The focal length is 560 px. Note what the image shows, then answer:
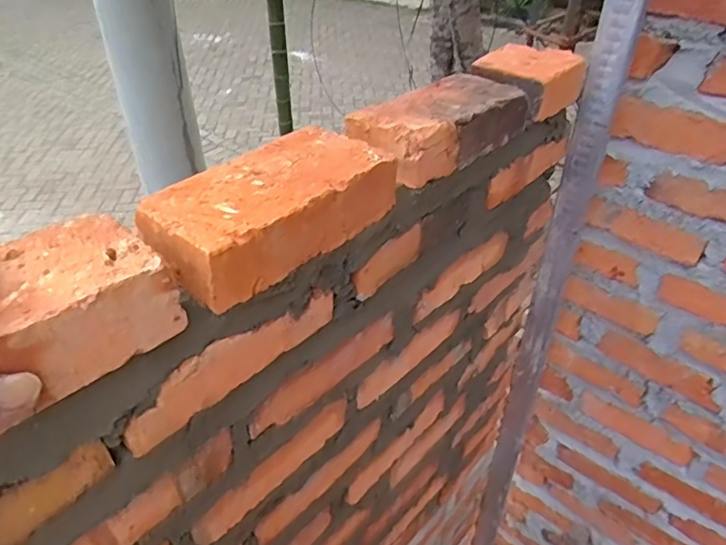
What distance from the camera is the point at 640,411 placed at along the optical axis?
756 mm

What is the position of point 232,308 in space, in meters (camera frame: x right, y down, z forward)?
(-0.075, 0.021, 0.324)

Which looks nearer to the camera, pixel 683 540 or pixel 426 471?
pixel 426 471

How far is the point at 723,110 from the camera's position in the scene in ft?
1.743

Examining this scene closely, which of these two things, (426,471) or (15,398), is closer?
(15,398)

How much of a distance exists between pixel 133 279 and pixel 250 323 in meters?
0.089

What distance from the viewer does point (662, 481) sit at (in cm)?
78.2

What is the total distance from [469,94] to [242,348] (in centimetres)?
29.2

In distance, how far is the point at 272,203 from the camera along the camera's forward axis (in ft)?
1.078

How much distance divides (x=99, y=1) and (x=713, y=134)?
1.672m

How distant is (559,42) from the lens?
0.566 metres

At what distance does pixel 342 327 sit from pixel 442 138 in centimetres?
15.8

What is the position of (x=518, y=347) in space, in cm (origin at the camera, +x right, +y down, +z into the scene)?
(21.2, 10.2, 76.9)

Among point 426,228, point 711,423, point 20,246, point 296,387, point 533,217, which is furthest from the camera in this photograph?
point 711,423

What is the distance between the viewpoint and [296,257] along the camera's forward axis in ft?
1.128

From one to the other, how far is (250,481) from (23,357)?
0.218 m

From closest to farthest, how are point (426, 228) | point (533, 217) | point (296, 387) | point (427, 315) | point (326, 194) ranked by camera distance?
point (326, 194)
point (296, 387)
point (426, 228)
point (427, 315)
point (533, 217)

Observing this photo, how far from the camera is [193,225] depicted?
1.009ft

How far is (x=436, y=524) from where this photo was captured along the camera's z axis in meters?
0.834

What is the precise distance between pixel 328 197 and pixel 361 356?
0.161 meters

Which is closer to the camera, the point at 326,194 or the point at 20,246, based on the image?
the point at 20,246

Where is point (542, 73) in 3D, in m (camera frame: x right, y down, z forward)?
(0.163, -0.181, 0.511)

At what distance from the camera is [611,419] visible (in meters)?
0.793
